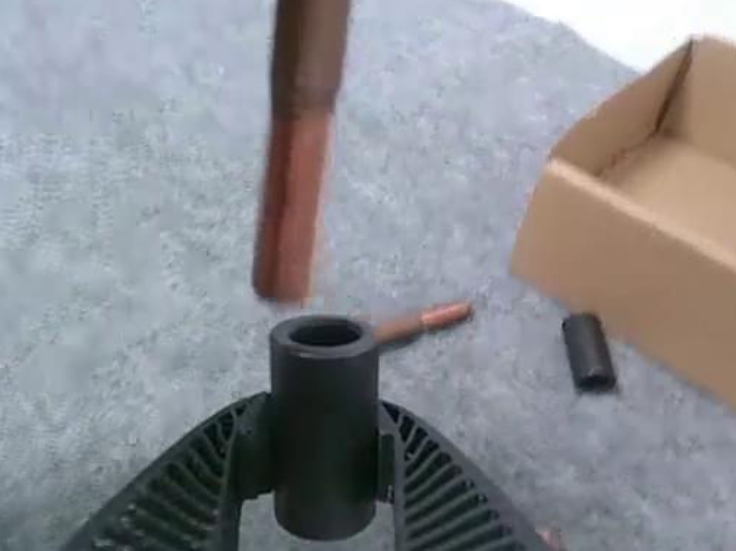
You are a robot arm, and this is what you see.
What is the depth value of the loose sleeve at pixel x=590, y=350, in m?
0.295

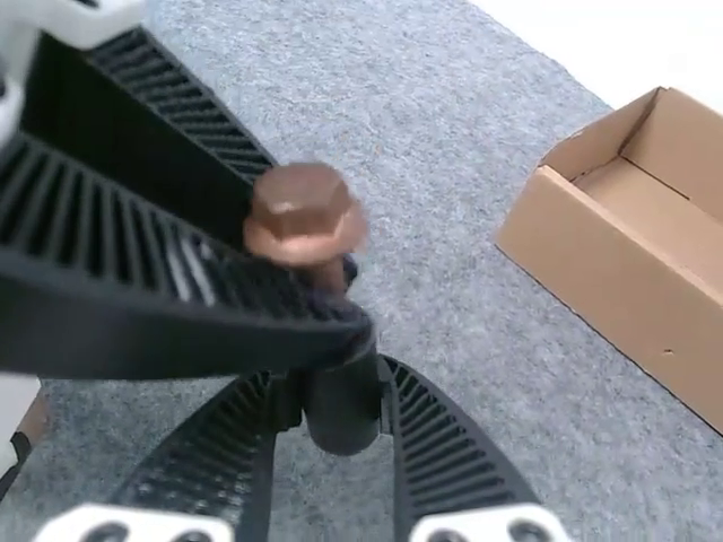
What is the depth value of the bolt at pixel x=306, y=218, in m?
0.083

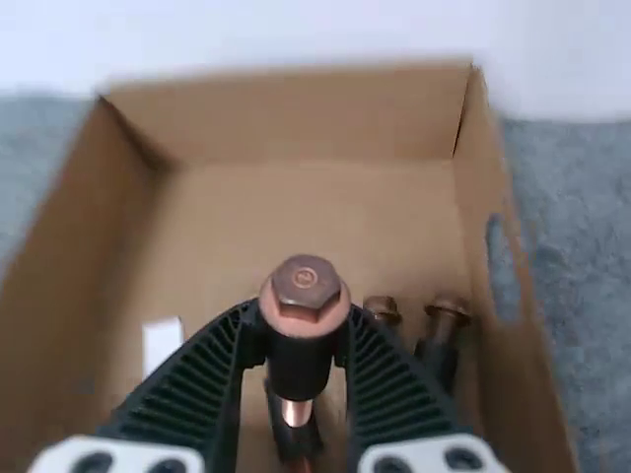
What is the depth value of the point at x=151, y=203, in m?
0.267

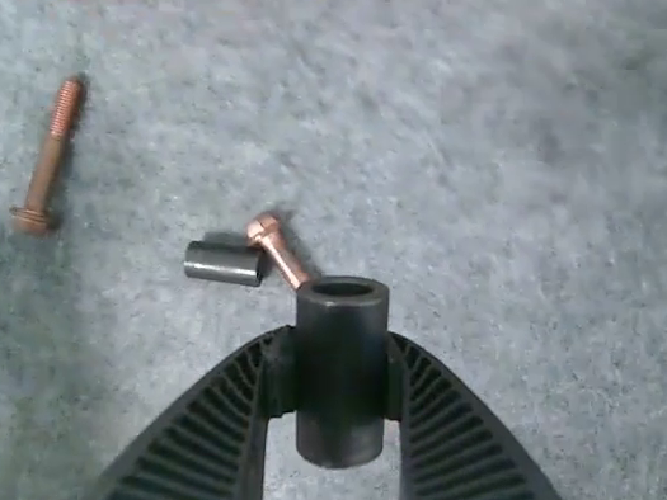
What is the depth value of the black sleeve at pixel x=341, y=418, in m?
0.112

